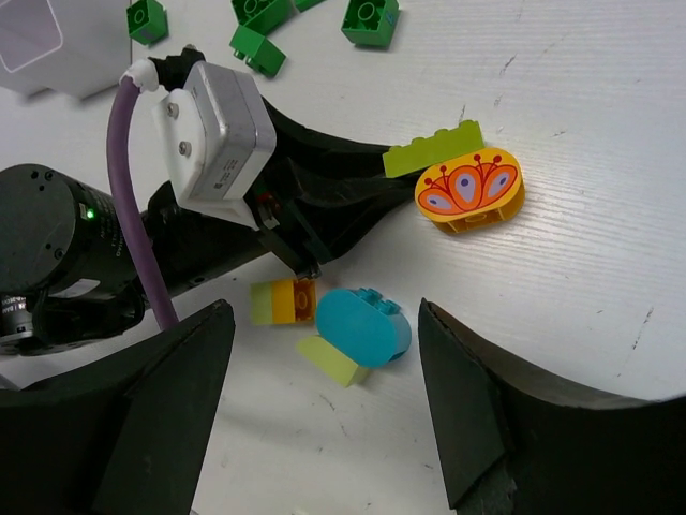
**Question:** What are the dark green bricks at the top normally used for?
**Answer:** Building toy structures

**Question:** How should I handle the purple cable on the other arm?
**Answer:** Keep it clear of the gripper and don't pull or snag it.

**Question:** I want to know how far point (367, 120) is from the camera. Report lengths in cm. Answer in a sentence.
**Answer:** Point (367, 120) appears at a camera distance of 32.1 cm.

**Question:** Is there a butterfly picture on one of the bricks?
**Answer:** Yes, the yellow-orange rounded brick has a butterfly printed on it.

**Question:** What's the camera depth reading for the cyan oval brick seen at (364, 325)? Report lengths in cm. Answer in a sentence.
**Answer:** Seen from the camera, the cyan oval brick seen at (364, 325) lies at a depth of 27.7 cm.

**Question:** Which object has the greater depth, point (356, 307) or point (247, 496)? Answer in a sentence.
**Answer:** In this photo, of point (356, 307) and point (247, 496), the more distant one is point (247, 496).

